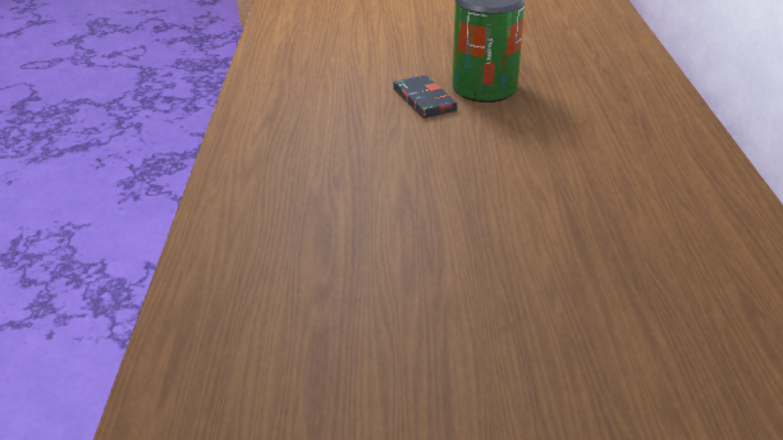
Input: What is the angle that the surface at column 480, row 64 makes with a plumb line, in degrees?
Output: 0
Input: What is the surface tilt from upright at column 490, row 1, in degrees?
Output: 89
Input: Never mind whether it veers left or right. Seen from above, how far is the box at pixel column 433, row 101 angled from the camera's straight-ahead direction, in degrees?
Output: 24
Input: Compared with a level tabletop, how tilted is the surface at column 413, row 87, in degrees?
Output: 0
